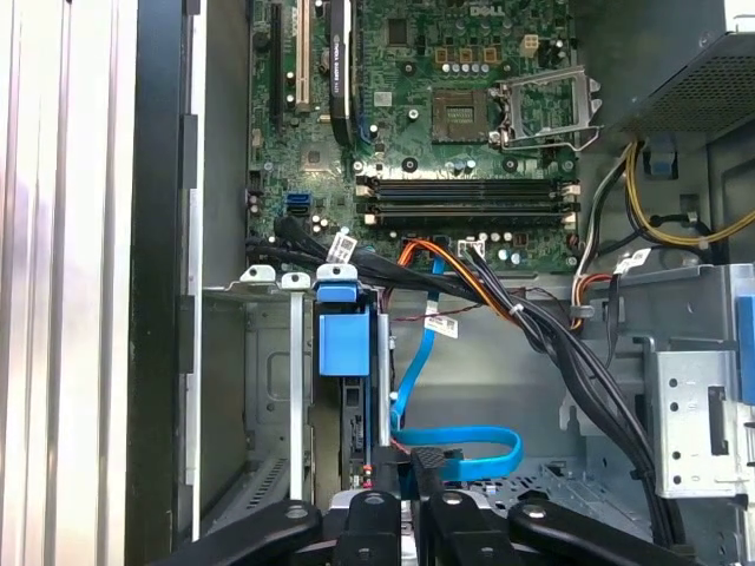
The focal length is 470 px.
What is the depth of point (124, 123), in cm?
37.3
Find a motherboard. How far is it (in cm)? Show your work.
Pixel: (413, 118)
Edge pixels: (250, 130), (576, 138)
Size in pixels = sqrt((576 - 250)^2 + (138 - 130)^2) = 326 px
Physical size ≈ 24.0 cm
Depth = focal length * physical size / size in pixels = 470 * 24.0 / 326 = 34.6 cm
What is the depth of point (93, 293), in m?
0.36
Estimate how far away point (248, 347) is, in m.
0.36
